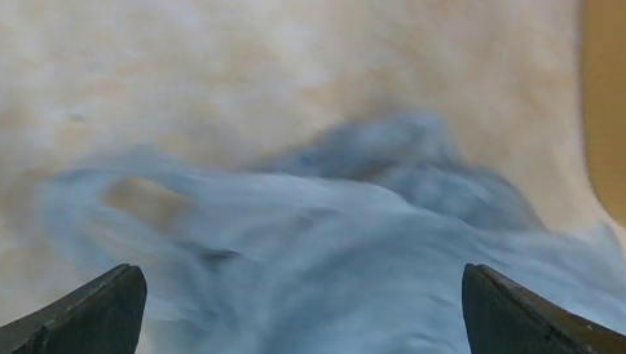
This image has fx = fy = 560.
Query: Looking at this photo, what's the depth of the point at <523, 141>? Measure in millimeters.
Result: ~312 mm
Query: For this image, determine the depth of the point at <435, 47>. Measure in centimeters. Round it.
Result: ~30 cm
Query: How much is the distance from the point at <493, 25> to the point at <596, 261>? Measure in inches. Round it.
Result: ~6 in
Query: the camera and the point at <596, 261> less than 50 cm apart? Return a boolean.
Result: true
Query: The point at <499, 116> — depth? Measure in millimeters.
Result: ~308 mm
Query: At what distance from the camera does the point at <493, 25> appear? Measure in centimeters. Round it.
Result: ~31 cm
